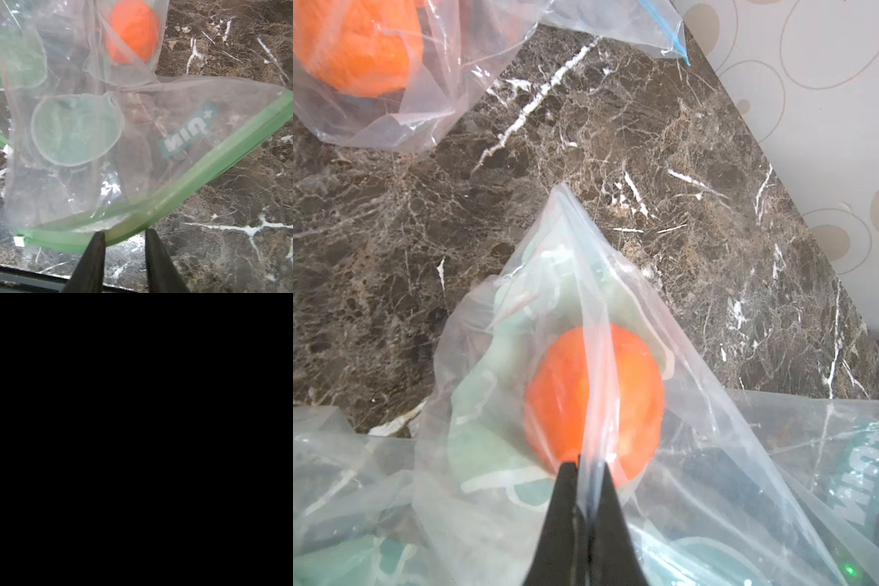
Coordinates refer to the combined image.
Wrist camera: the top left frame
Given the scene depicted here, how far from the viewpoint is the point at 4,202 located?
215 mm

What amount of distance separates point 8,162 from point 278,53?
468mm

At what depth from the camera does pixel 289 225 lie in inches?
11.10

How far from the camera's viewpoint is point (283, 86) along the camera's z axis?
0.30 meters

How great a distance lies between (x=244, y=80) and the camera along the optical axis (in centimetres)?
29.5

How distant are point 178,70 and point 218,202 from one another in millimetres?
204

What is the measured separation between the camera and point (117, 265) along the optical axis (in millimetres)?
234

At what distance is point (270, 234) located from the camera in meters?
0.28

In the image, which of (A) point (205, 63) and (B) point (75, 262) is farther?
(A) point (205, 63)

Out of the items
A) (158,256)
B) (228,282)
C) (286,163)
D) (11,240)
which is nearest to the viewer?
(158,256)

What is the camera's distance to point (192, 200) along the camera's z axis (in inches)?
10.29

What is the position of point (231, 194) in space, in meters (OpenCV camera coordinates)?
(0.129, 0.069, 0.272)

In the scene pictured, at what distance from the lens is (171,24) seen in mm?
285

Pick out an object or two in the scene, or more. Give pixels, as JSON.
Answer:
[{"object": "green zip strip", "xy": [208, 162]}]

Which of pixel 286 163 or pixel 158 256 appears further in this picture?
pixel 286 163

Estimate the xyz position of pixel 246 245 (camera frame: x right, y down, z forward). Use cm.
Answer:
(14.7, 13.8, 26.8)

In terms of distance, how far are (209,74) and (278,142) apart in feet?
0.49

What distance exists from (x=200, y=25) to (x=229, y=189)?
0.26m
